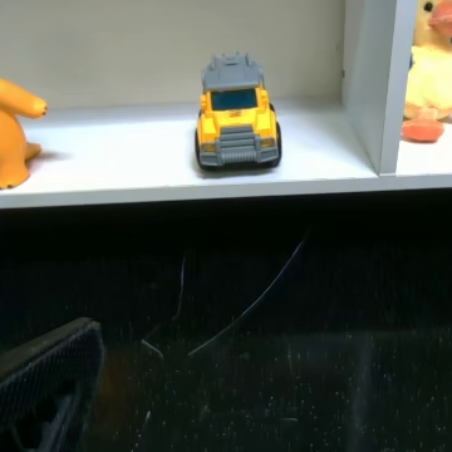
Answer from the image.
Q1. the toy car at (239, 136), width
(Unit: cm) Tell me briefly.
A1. Approximately 5.2 cm.

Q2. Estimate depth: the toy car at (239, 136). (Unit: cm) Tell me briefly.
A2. The depth is 27.4 cm.

